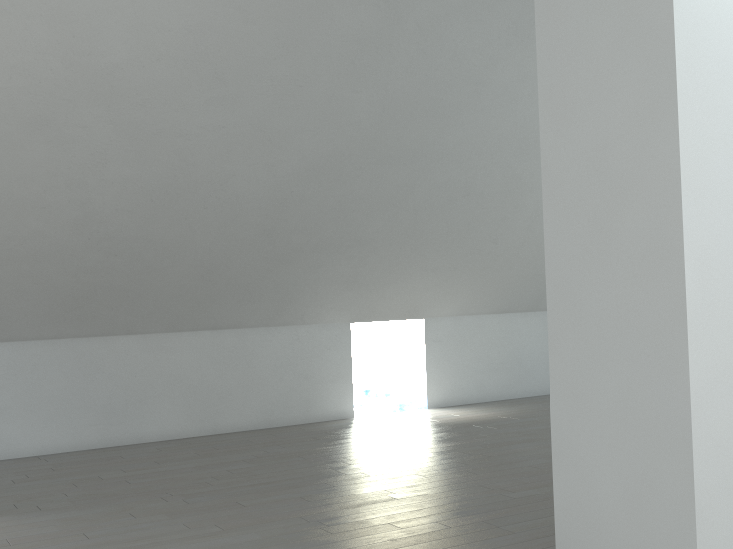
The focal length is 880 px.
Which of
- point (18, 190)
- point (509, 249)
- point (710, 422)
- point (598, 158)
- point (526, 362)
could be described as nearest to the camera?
point (710, 422)

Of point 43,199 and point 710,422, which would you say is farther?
point 43,199

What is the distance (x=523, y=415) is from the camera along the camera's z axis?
8164 millimetres

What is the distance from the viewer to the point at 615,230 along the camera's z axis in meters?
3.43

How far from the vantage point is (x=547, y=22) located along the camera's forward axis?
12.2 feet

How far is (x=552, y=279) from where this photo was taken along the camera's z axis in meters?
3.72

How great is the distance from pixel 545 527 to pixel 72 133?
352cm

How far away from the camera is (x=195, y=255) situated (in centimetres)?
668

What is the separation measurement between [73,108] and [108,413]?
293 centimetres

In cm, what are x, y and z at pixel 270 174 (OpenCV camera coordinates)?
(-69, -71, 623)

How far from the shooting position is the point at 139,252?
641 centimetres

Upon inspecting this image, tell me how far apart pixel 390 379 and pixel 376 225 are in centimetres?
1499

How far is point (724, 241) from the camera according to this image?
3276 millimetres

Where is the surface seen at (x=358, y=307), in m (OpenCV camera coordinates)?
(-0.08, 0.31, 8.18)

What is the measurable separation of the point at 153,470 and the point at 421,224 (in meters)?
2.97

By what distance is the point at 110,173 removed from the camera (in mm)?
5668

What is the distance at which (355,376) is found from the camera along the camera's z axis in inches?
859

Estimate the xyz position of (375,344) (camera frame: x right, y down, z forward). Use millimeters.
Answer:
(216, 1739, 21883)

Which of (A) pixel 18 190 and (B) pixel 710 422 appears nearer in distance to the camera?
(B) pixel 710 422

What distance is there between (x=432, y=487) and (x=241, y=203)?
96.8 inches

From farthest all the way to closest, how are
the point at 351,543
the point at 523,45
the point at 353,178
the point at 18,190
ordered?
the point at 353,178
the point at 523,45
the point at 18,190
the point at 351,543

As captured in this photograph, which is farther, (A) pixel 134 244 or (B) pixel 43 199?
(A) pixel 134 244

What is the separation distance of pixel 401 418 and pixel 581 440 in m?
4.68
